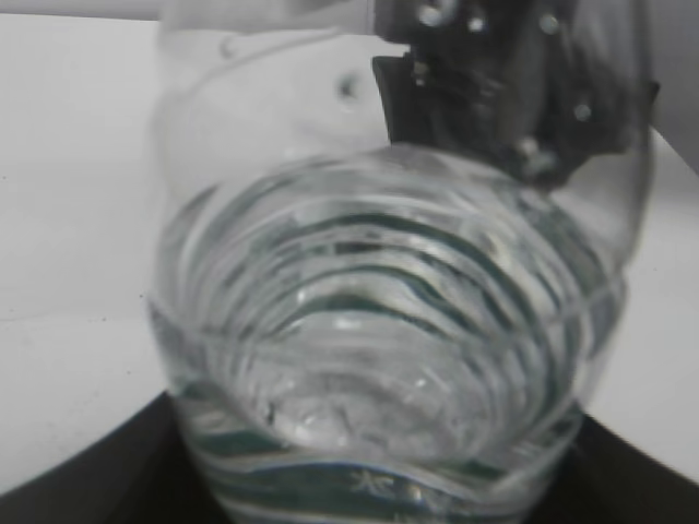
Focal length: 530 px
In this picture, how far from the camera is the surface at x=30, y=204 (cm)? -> Approx. 21.6 centimeters.
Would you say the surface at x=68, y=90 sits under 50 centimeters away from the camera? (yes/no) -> Yes.
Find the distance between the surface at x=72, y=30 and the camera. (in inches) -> Approx. 13.7 inches.
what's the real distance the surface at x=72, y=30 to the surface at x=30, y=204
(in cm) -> Approx. 18.6 centimeters.
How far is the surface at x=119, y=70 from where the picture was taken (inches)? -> Approx. 12.3 inches.
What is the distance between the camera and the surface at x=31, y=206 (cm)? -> Approx. 21.5 centimeters.
